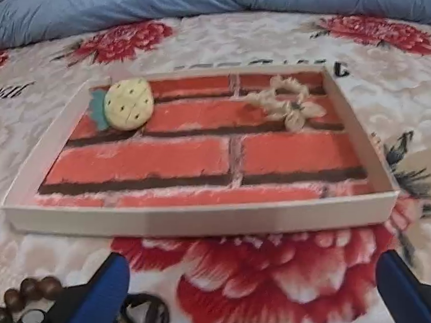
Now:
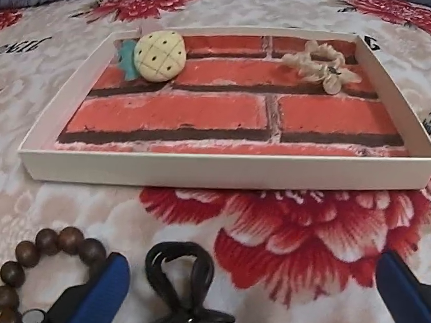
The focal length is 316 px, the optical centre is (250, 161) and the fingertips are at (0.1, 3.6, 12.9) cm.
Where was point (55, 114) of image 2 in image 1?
[35, 166]
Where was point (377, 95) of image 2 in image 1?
[342, 126]
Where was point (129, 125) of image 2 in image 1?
[101, 175]
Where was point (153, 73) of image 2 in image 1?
[123, 122]
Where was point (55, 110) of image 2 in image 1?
[35, 162]
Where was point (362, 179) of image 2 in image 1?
[319, 220]
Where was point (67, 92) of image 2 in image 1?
[45, 143]
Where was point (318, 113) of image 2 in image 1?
[280, 152]
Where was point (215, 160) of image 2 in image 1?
[177, 210]
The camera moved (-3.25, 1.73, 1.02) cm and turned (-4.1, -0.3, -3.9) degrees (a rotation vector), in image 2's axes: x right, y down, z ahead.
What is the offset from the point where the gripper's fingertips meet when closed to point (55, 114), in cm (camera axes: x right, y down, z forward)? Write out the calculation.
Same point in image 1: (35, 166)
Lens distortion: too large to triangulate
Estimated depth ≈ 25.5 cm
Right of the camera ≈ -18.5 cm
Down from the camera ≈ -4.5 cm
From the fingertips = (right, down, depth) − fingertips = (-18.5, -4.5, 25.5) − (0.1, 3.6, 12.9) = (-18.6, -8.1, 12.6) cm
Would the fingertips close on that exact spot? no
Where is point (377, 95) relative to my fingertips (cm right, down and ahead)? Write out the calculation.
Same point in image 1: (342, 126)
Lens distortion: too large to triangulate
Estimated depth ≈ 32.4 cm
Right of the camera ≈ 14.0 cm
Down from the camera ≈ -7.4 cm
From the fingertips = (right, down, depth) − fingertips = (14.0, -7.4, 32.4) − (0.1, 3.6, 12.9) = (13.9, -11.0, 19.5) cm
Would the fingertips close on that exact spot? no
